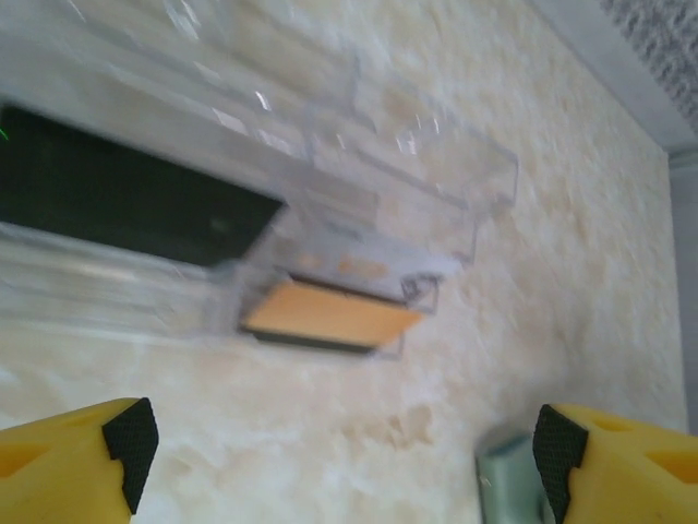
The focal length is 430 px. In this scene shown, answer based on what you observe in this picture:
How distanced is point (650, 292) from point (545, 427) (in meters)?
0.624

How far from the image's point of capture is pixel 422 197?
0.308 meters

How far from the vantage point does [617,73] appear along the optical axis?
1.876 feet

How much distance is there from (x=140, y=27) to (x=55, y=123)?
0.112m

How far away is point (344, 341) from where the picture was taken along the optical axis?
0.229m

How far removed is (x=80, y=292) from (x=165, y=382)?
52mm

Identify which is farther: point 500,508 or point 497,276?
point 497,276

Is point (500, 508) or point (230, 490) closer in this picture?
point (230, 490)

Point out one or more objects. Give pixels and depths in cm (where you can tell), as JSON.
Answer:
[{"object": "black card", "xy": [120, 202], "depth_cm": 13.7}, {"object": "orange card", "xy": [327, 316], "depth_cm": 20.6}, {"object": "clear tray", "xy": [436, 175]}]

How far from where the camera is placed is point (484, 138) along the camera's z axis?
1.206 feet

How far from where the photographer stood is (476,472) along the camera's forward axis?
1.017 ft

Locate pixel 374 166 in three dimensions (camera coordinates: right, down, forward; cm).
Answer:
(2.1, -6.5, 28.1)

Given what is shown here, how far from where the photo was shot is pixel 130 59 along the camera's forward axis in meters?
0.193

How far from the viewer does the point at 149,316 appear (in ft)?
0.611

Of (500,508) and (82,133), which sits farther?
(500,508)

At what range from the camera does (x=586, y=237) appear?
0.473 metres

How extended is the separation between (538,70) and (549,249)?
0.629ft

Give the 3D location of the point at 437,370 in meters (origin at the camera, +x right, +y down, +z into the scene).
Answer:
(0.066, 0.072, 0.297)
